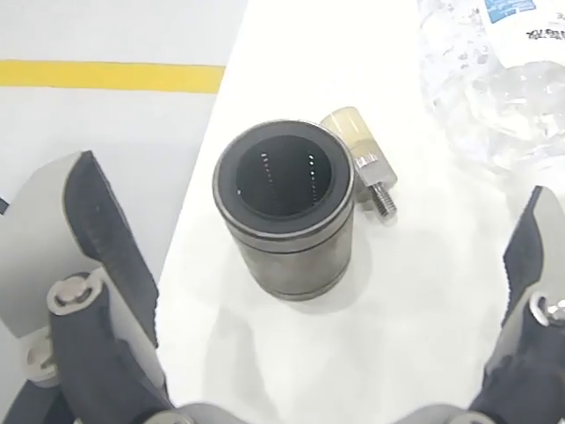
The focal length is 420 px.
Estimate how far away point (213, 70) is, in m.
1.146
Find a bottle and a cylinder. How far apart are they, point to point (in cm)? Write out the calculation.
Bottle: pixel (504, 78), depth ≈ 20.7 cm
Cylinder: pixel (286, 175), depth ≈ 17.1 cm
Offset across the image ≈ 11.4 cm
Depth offset = 20.7 - 17.1 = 3.6 cm
Straight-line distance = √(offset across the image² + depth offset²) = √(11.4² + 3.6²) = 12.0 cm
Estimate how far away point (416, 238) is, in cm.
21.1
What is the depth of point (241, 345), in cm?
18.4
